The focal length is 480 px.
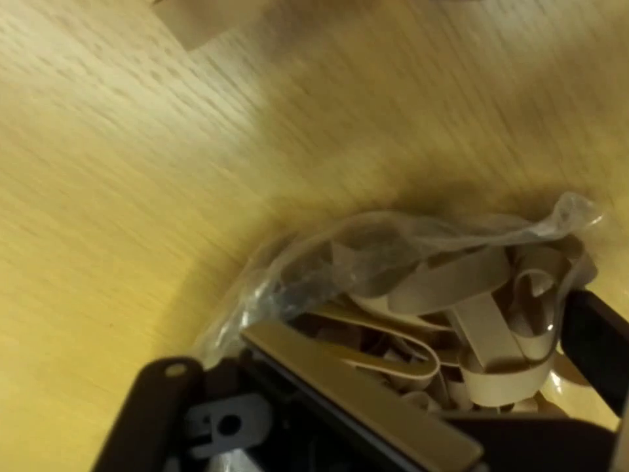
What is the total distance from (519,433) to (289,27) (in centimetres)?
11.4

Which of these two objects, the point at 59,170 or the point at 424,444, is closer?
the point at 424,444

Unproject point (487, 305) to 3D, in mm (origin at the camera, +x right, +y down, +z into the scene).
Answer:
(54, 22, 146)

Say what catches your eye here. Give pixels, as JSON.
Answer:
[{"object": "rubber bands", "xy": [482, 322]}, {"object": "clear plastic bag", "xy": [291, 288]}]

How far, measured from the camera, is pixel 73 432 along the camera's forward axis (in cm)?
30.9

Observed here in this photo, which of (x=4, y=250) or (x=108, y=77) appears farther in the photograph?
(x=4, y=250)

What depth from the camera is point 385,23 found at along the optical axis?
0.129 m

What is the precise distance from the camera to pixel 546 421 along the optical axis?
0.091 metres

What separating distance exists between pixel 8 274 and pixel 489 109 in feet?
0.670

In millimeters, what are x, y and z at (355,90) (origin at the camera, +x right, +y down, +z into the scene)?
(12, -43, 143)

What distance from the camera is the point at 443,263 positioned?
149mm

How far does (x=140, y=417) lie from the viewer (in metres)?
0.090

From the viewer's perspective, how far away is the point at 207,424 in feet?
0.357

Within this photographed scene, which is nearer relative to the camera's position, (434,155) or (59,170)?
(434,155)

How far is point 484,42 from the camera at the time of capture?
130 mm

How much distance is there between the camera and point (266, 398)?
10.5 centimetres

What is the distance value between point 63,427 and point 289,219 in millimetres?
228
